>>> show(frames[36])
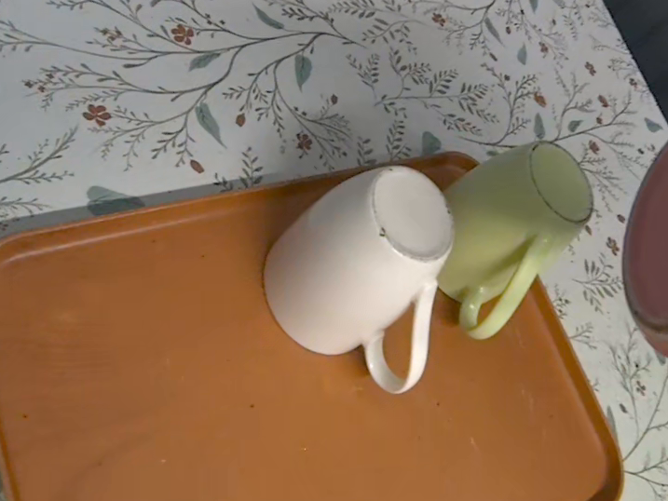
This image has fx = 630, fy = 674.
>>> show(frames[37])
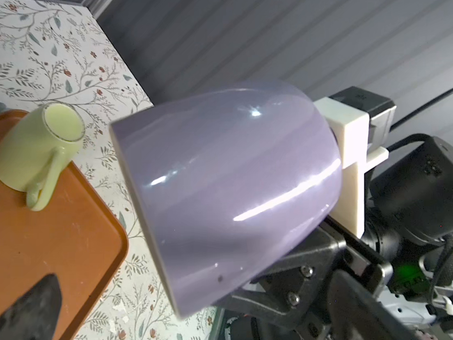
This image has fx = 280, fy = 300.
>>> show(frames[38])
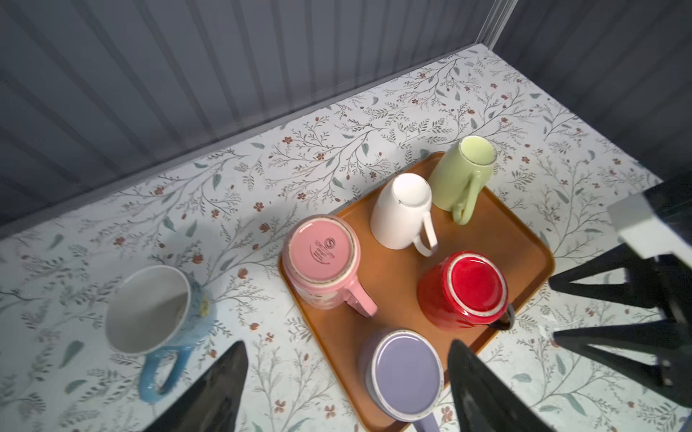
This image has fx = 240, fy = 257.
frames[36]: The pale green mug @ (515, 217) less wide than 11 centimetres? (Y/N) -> Y
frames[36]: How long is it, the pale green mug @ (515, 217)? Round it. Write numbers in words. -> twelve centimetres
